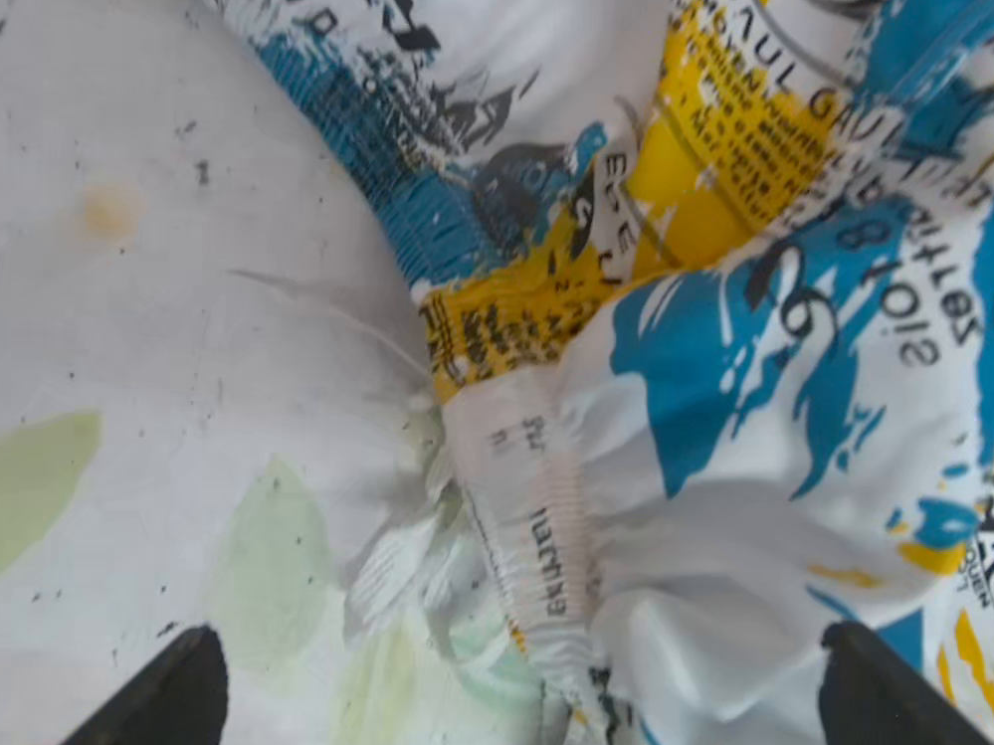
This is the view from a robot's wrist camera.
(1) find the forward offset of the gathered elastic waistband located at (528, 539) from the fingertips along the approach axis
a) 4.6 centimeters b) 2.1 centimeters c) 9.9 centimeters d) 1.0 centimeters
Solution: a) 4.6 centimeters
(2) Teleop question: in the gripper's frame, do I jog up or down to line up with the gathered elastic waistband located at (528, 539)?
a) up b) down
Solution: b) down
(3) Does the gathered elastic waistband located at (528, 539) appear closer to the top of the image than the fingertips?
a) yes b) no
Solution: a) yes
